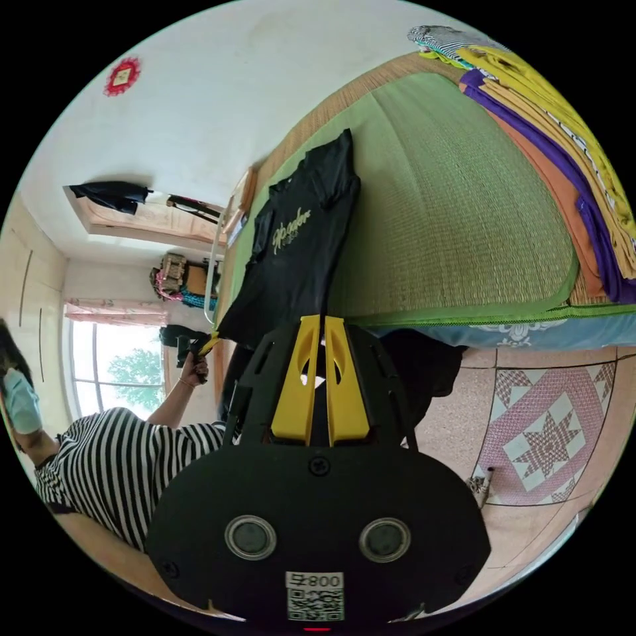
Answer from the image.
1. which of the point at (223, 188) and the point at (454, 418) does the camera see from farther away
[A] the point at (454, 418)
[B] the point at (223, 188)
[B] the point at (223, 188)
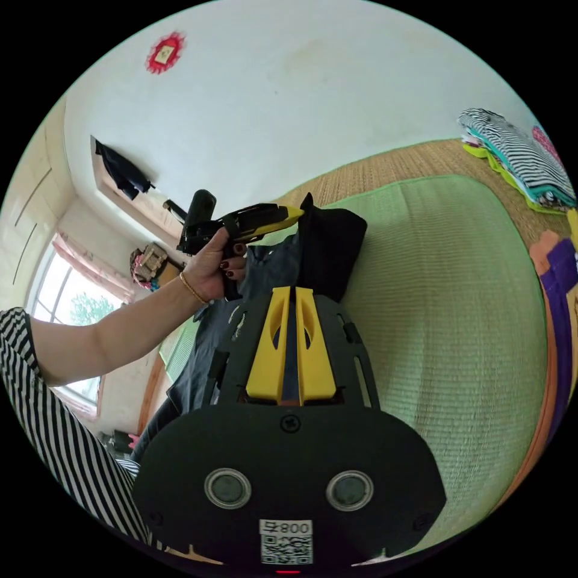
2. which of the point at (240, 368) and the point at (371, 151) does the camera see from farther away
[A] the point at (371, 151)
[B] the point at (240, 368)
[A] the point at (371, 151)
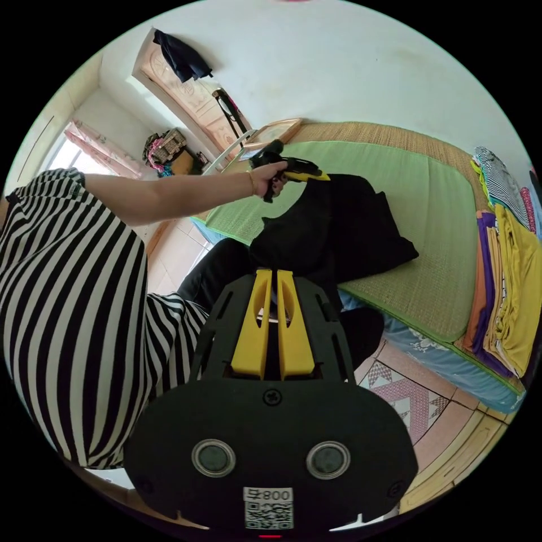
3. which of the point at (394, 332) and the point at (284, 414) does the camera see from farther away
[A] the point at (394, 332)
[B] the point at (284, 414)
[A] the point at (394, 332)
